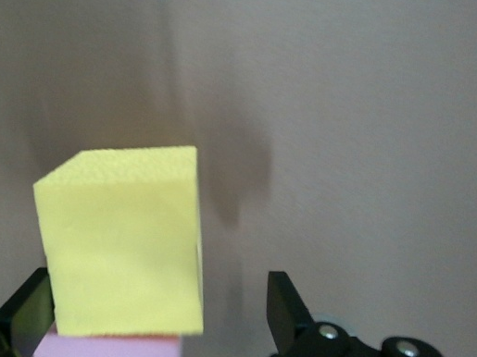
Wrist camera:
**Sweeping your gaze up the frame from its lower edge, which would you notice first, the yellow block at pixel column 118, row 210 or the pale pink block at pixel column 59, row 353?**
the pale pink block

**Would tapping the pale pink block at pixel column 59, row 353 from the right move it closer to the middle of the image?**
no

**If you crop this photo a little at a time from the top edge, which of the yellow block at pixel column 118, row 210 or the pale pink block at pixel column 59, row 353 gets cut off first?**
the yellow block

